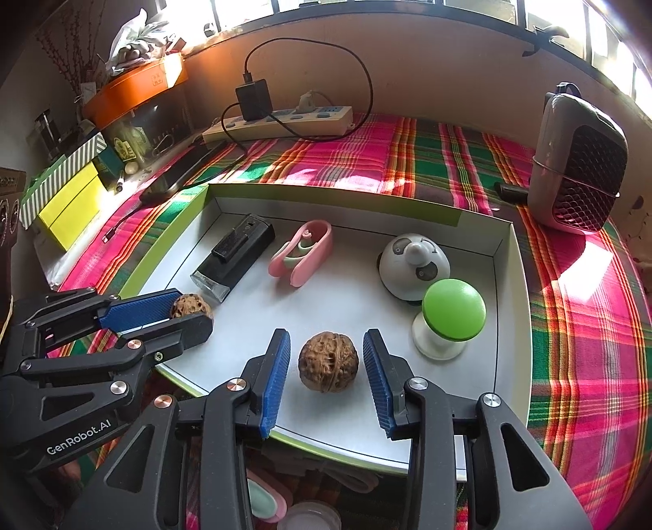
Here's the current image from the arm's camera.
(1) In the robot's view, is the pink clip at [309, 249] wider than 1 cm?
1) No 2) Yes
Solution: 2)
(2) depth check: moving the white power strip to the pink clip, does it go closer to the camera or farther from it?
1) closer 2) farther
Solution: 1)
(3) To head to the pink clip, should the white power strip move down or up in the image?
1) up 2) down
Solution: 2)
